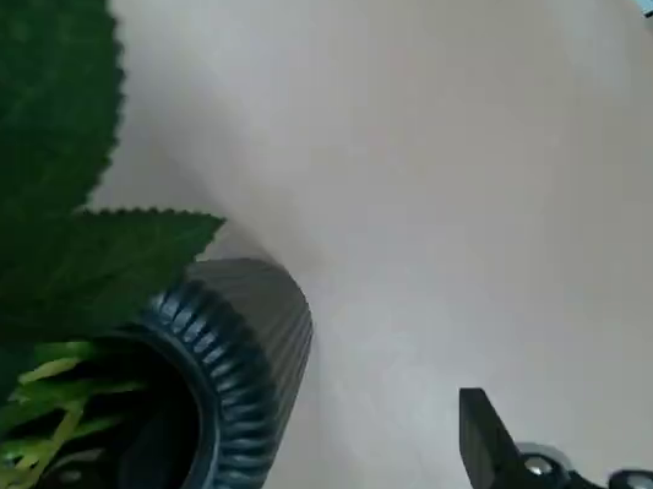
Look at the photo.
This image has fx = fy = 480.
Prompt: How far does the camera sit from the large green leaf at pixel [38, 76]?
Response: 0.097m

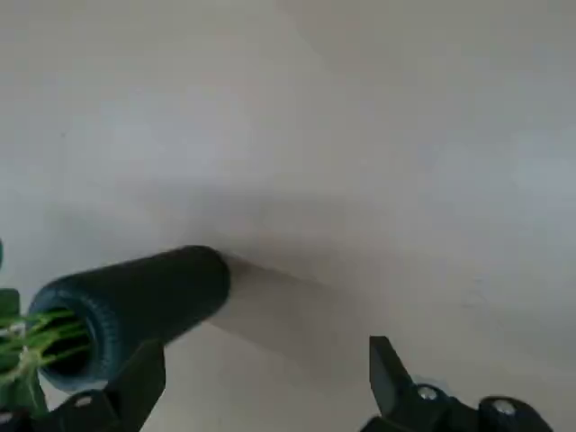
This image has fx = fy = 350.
Prompt: How far does the camera sit from the large green leaf at pixel [21, 391]?
Response: 0.250m

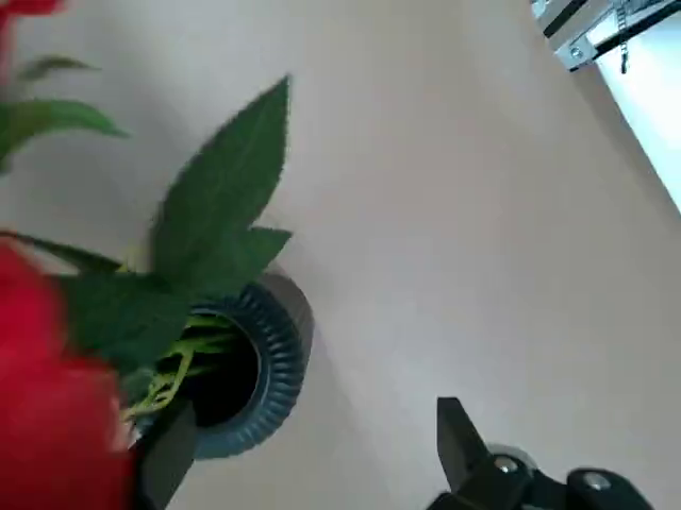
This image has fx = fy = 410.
Prompt: How far does the camera sit from the large green leaf at pixel [126, 318]?
Response: 0.152m

